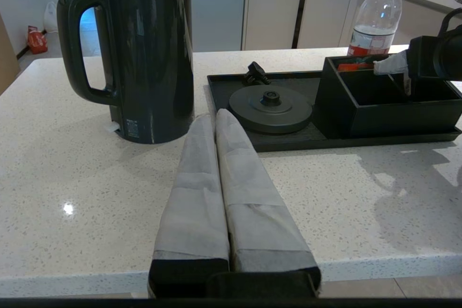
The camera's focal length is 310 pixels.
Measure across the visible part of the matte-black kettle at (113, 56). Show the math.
Actual size: about 17.3 cm
Edges: (63, 58), (192, 55)
Size in the image = sqrt((192 - 63)^2 + (58 - 55)^2) = 129 px
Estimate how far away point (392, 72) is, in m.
0.438
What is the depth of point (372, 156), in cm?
44.7
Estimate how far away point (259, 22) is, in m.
1.916
